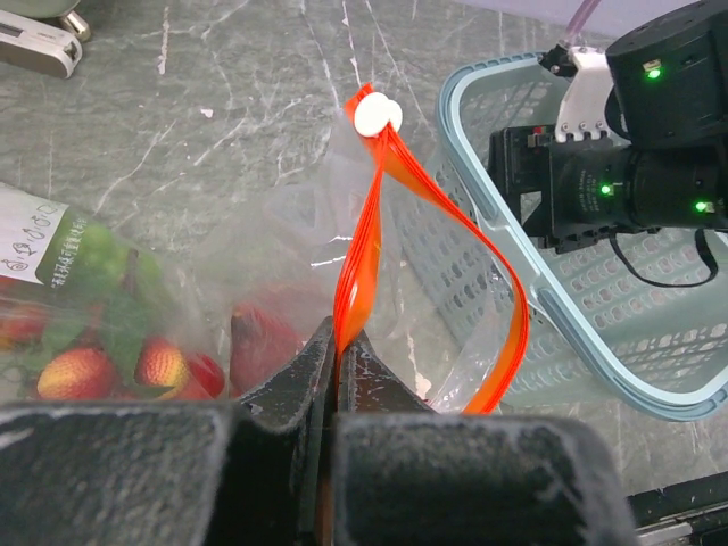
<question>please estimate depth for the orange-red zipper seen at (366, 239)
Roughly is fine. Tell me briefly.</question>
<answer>12cm, roughly.</answer>
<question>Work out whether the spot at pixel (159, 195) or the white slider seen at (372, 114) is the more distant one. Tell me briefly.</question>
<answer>The spot at pixel (159, 195).</answer>
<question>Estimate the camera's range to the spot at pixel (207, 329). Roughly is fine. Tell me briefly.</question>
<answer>Its depth is about 37cm.</answer>
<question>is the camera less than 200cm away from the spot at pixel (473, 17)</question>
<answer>yep</answer>
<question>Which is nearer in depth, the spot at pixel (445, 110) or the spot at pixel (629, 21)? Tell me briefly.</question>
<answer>The spot at pixel (445, 110) is closest.</answer>
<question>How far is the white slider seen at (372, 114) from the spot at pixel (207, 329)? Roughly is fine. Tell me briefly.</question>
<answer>It comes to 27cm.</answer>
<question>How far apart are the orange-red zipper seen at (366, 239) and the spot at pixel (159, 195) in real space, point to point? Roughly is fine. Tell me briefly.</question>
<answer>35cm</answer>
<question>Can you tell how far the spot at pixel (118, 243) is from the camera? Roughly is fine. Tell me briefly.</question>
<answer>32cm or so.</answer>
